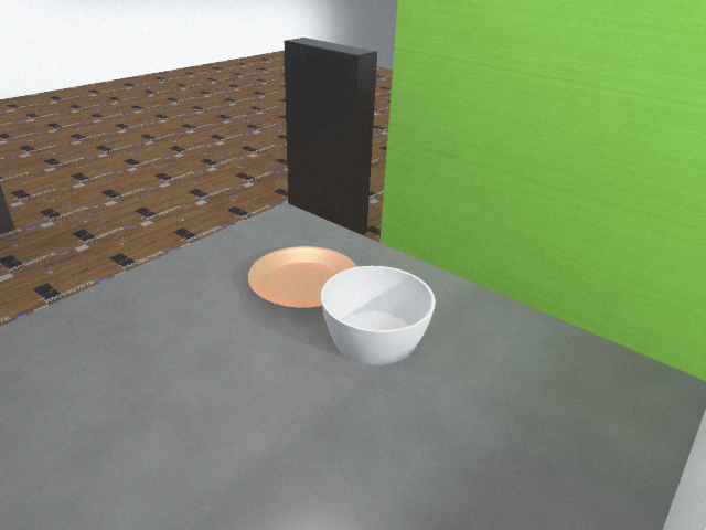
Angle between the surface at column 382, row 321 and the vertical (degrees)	90
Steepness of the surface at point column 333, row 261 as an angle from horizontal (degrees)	22
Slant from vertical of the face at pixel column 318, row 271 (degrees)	90
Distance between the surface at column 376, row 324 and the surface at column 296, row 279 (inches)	6
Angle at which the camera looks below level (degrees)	32
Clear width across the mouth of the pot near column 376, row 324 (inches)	5
